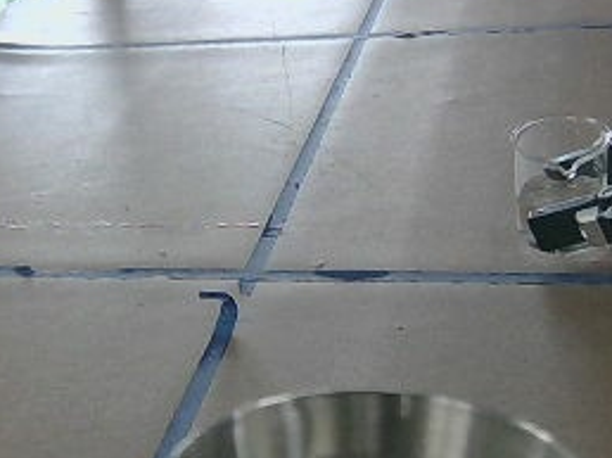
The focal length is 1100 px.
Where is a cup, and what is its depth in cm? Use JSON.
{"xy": [553, 174], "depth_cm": 55.6}
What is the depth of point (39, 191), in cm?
73.4
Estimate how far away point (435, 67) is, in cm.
85.2
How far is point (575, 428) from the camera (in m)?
0.46
